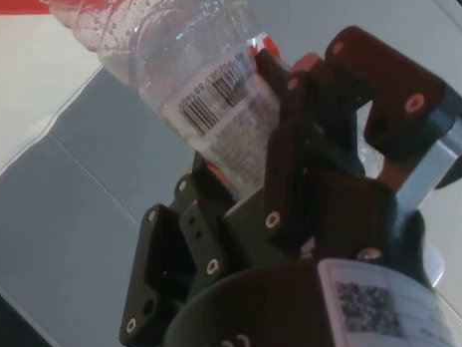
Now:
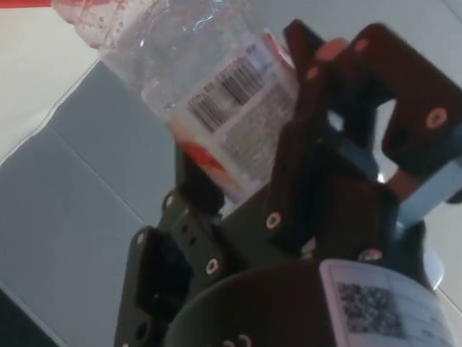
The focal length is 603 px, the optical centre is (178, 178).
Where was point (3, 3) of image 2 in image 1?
[3, 10]
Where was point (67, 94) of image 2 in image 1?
[68, 101]
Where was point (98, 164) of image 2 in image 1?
[99, 172]
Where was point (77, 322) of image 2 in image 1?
[78, 330]
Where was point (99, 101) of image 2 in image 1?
[100, 109]
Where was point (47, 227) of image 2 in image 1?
[49, 235]
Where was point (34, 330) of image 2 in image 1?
[35, 338]
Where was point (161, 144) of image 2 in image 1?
[163, 152]
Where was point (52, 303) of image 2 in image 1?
[53, 311]
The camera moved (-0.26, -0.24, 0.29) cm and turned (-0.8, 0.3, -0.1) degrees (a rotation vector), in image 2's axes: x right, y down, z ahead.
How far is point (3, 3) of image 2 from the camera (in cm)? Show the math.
Same point in image 1: (3, 10)
Lens distortion: small
Without the rotation = (3, 10) rotated by (0.8, -0.3, 0.1) degrees = (-1, 0)
Shift in x = -1 - 3 = -4 px, too small to triangulate
Estimated depth ≈ 28.5 cm
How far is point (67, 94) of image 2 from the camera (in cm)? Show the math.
Same point in image 1: (68, 101)
Lens distortion: small
Without the rotation = (68, 101) rotated by (0.8, -0.3, 0.1) degrees = (65, 92)
Shift in x = 65 - 67 = -2 px, too small to triangulate
Estimated depth ≈ 71.6 cm
